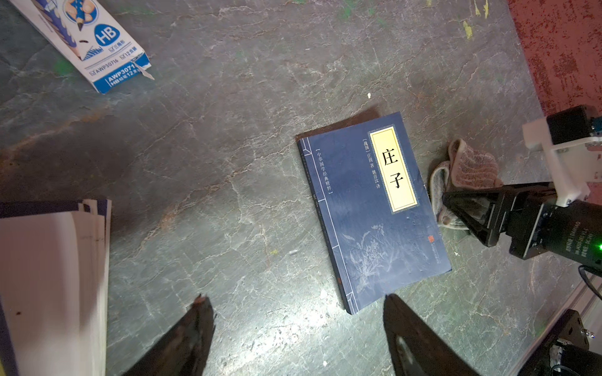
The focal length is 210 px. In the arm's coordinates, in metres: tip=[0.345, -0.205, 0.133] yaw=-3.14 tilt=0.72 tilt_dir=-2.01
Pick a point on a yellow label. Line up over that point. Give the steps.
Yellow label: at (385, 144)
Where the gripper would land: (254, 262)
Gap right in the picture ≈ 0.154 m
Gap up in the picture ≈ 0.127 m
Picture right, in the arm's axes = (cos(yaw), sin(yaw)) = (cos(-3.14), sin(-3.14)) = (-1.000, -0.002)
Picture up, in the arm's axes = (-sin(yaw), cos(yaw)) = (0.002, -1.000)
Move = gap right × picture right + gap up × picture up = 0.154 × (-1.000, -0.002) + 0.127 × (0.002, -1.000) = (-0.154, -0.127) m
Target = tip + move = (0.345, -0.205) + (-0.154, -0.127) = (0.191, -0.332) m
Distance to move = √((-0.154)² + (-0.127)²) = 0.200 m
Lined up to begin with (within 0.02 m)? 0.200 ≥ 0.02, so no
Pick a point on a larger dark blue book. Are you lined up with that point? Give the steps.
Larger dark blue book: at (368, 191)
Where the gripper would land: (254, 262)
Gap right in the picture ≈ 0.130 m
Gap up in the picture ≈ 0.071 m
Picture right, in the arm's axes = (cos(yaw), sin(yaw)) = (cos(-3.14), sin(-3.14)) = (-1.000, -0.002)
Picture up, in the arm's axes = (-sin(yaw), cos(yaw)) = (0.002, -1.000)
Move = gap right × picture right + gap up × picture up = 0.130 × (-1.000, -0.002) + 0.071 × (0.002, -1.000) = (-0.130, -0.071) m
Target = tip + move = (0.345, -0.205) + (-0.130, -0.071) = (0.215, -0.276) m
Distance to move = √((-0.130)² + (-0.071)²) = 0.148 m
Lined up (within 0.02 m)? 0.148 ≥ 0.02, so no
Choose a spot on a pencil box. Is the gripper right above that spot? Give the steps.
Pencil box: at (76, 24)
Where the gripper would land: (254, 262)
Gap right in the picture ≈ -0.151 m
Gap up in the picture ≈ 0.181 m
Picture right, in the arm's axes = (cos(yaw), sin(yaw)) = (cos(-3.14), sin(-3.14)) = (-1.000, -0.002)
Picture up, in the arm's axes = (-sin(yaw), cos(yaw)) = (0.002, -1.000)
Move = gap right × picture right + gap up × picture up = -0.151 × (-1.000, -0.002) + 0.181 × (0.002, -1.000) = (0.151, -0.181) m
Target = tip + move = (0.345, -0.205) + (0.151, -0.181) = (0.496, -0.386) m
Distance to move = √(0.151² + (-0.181)²) = 0.236 m
Lined up (within 0.02 m)? 0.236 ≥ 0.02, so no
